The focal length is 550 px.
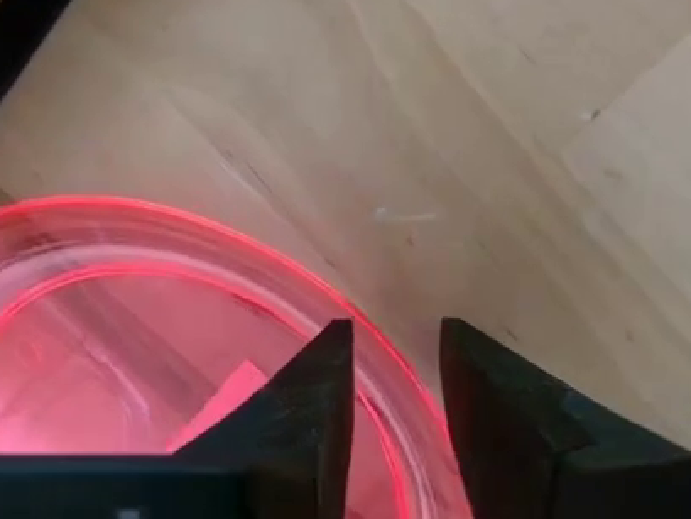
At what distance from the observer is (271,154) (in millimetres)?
105

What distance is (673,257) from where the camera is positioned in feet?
0.32

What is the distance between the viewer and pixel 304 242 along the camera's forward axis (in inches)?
4.37

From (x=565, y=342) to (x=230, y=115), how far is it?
0.254 feet

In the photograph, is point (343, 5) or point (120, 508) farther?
point (343, 5)

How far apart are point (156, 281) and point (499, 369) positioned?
0.265ft

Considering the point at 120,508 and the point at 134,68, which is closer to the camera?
the point at 120,508

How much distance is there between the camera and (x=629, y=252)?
0.10 meters

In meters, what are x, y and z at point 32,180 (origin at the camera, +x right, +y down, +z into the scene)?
(-0.071, -0.018, 0.125)

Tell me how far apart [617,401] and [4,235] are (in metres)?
0.14

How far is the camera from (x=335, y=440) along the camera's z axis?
0.07 m

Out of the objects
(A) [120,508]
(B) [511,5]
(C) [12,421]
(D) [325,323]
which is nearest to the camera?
(A) [120,508]

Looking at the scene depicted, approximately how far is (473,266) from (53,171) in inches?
3.70

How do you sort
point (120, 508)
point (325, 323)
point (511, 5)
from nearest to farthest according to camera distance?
point (120, 508), point (511, 5), point (325, 323)

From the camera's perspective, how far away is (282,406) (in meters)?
0.07

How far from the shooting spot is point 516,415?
7.1cm

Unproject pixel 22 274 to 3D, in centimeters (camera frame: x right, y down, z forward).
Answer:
(-7.8, 0.4, 13.4)

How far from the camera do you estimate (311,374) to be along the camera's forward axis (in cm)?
8.0

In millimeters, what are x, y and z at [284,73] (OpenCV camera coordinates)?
(-11, -34, 100)

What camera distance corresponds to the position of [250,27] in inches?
3.89

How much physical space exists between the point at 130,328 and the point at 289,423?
3.13 inches

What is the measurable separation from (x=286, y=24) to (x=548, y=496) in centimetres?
8.4
